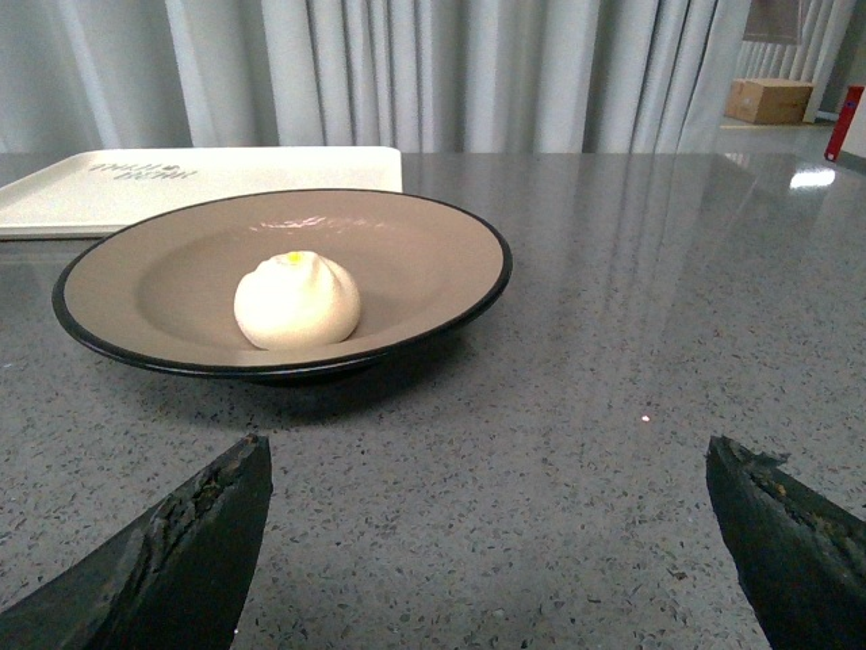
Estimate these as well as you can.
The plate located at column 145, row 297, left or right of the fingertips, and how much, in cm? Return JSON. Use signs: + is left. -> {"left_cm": 16.0}
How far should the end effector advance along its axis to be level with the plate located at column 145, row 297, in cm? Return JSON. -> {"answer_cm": 17.6}
